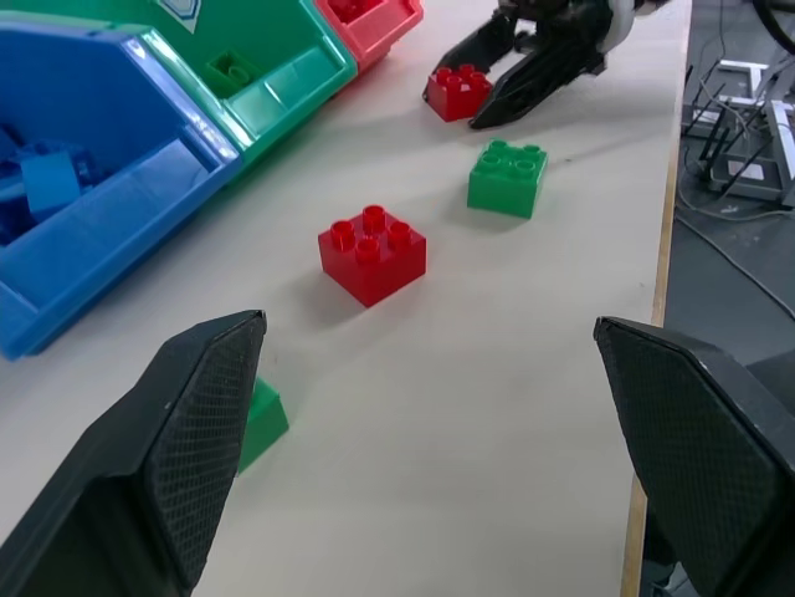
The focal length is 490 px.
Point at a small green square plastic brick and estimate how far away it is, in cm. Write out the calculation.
Position in the image: (506, 174)
Edge pixels: (472, 171), (539, 183)
Size in the image = √((539 − 472)² + (183 − 171)²) = 68 px
Physical size ≈ 3.2 cm
Distance from the camera = focal length × physical size ÷ size in the image = 490 × 3.2 ÷ 68 = 23.1 cm
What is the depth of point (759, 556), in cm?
6.0
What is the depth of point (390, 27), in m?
0.34
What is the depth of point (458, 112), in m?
0.30
